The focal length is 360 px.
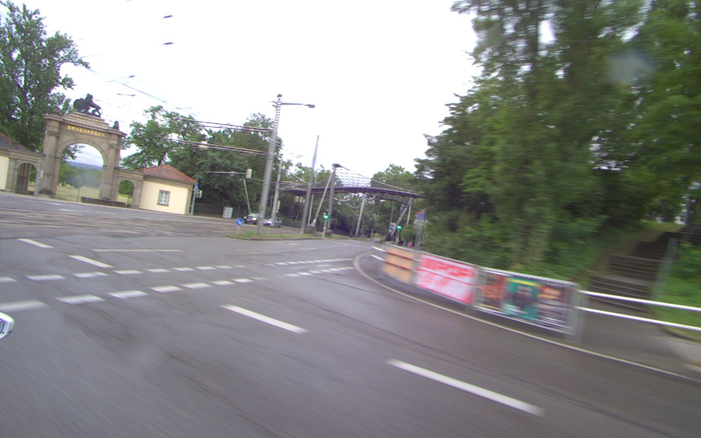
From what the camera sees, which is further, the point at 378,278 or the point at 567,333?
the point at 378,278

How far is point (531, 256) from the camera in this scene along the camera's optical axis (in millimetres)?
13200

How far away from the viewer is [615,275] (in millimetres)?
14271

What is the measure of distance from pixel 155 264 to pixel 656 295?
1454 centimetres

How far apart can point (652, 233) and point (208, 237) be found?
24036 millimetres

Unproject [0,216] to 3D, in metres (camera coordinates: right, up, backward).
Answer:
(-13.55, 0.46, -13.88)

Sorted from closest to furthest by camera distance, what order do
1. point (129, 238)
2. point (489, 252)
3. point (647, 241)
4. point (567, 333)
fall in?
point (567, 333) < point (129, 238) < point (489, 252) < point (647, 241)

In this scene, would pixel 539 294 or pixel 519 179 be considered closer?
pixel 539 294

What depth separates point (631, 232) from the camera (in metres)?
19.6

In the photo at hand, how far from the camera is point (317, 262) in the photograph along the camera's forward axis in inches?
569

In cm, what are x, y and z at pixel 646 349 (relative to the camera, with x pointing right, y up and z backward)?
(564, -222, -691)

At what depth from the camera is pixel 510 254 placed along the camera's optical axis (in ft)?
52.1

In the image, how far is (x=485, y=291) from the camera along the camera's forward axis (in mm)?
8109

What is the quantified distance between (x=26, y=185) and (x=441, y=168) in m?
46.9

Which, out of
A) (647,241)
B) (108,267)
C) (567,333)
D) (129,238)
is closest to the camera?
(567,333)

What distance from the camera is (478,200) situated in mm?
20082

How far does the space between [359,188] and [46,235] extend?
1686 inches

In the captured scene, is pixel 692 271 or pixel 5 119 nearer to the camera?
pixel 692 271

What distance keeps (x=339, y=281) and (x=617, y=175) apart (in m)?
16.8

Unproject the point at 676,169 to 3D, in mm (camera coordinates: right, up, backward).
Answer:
(13617, 2376, -15125)

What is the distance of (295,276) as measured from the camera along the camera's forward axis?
1042 cm

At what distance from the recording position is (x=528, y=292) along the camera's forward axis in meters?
7.43

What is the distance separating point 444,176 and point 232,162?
3504 centimetres
